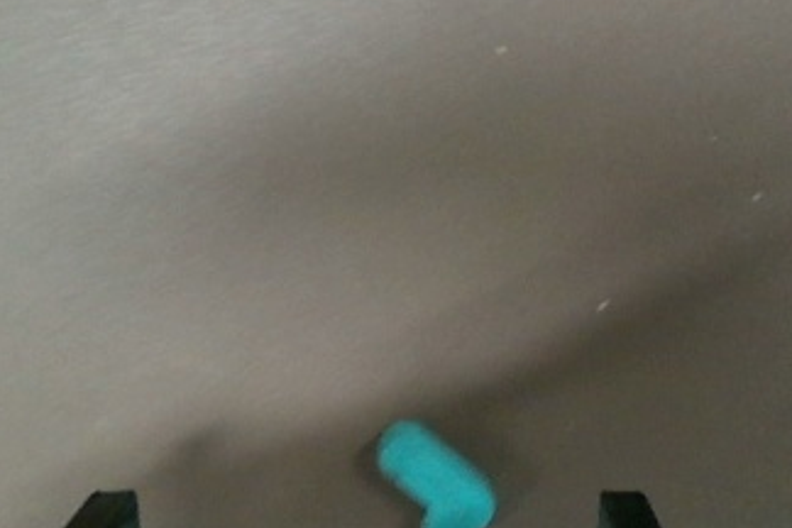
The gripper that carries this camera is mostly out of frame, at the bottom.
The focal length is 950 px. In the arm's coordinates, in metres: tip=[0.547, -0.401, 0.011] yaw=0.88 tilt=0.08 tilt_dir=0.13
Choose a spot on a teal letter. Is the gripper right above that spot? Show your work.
Teal letter: at (433, 487)
Where the gripper would land: (369, 466)
Error right in the image: about 0.013 m
Error up in the image: about -0.001 m
Image right, in the arm's axes = (cos(yaw), sin(yaw)) = (cos(0.88), sin(0.88)) = (0.637, 0.771)
Image up, in the arm's axes = (-sin(yaw), cos(yaw)) = (-0.771, 0.637)
Move = error right * image right + error up * image up = 0.013 * (0.637, 0.771) + (-0.001) * (-0.771, 0.637) = (0.009, 0.009) m
Target = tip + move = (0.547, -0.401) + (0.009, 0.009) = (0.556, -0.392) m
Distance to move = sqrt(0.009^2 + 0.009^2) = 0.013 m
Lined up (within 0.02 m)? 0.013 < 0.02, so yes
